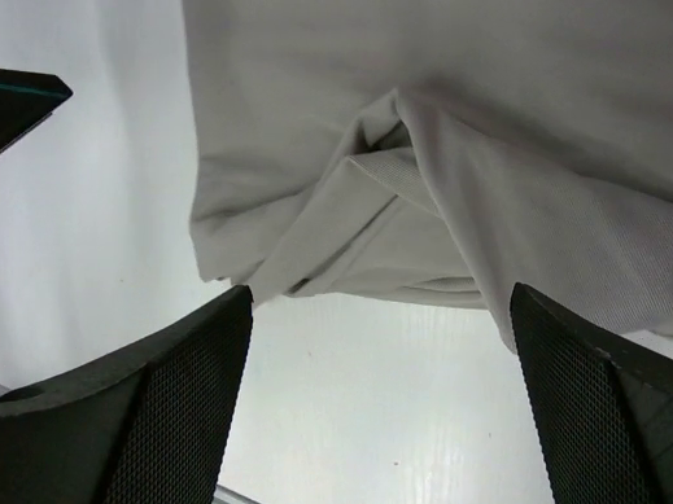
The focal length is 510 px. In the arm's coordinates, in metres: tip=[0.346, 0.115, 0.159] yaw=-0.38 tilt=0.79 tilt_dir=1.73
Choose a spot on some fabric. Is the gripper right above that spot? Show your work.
Fabric: at (441, 128)
Spot straight below the gripper: (462, 241)
Offset right in the picture ≈ -0.014 m
Offset up in the picture ≈ 0.046 m
Picture right, in the arm's axes = (cos(yaw), sin(yaw)) = (cos(-0.38), sin(-0.38)) = (0.929, -0.371)
Picture up, in the arm's axes = (-sin(yaw), cos(yaw)) = (0.371, 0.929)
Move = offset right × picture right + offset up × picture up = -0.014 × (0.929, -0.371) + 0.046 × (0.371, 0.929) = (0.004, 0.048) m
New position = tip + move = (0.346, 0.115) + (0.004, 0.048) = (0.350, 0.163) m
Distance to move = √(0.004² + 0.048²) = 0.048 m
Lined up (within 0.02 m)? 0.048 ≥ 0.02, so no
